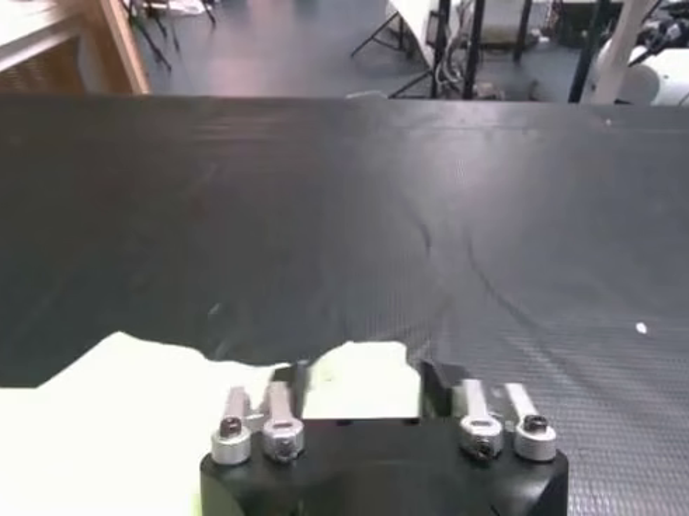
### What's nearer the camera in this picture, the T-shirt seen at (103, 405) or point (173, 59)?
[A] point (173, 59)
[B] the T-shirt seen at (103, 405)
B

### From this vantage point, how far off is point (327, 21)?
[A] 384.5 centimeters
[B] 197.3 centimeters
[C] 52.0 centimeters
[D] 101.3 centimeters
A

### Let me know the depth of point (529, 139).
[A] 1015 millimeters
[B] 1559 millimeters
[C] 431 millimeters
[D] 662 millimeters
C

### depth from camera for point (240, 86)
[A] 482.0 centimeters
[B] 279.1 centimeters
B

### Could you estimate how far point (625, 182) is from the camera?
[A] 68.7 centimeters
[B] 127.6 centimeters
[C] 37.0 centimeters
C

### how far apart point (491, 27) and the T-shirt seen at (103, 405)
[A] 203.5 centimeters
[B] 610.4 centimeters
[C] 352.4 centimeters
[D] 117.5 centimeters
C

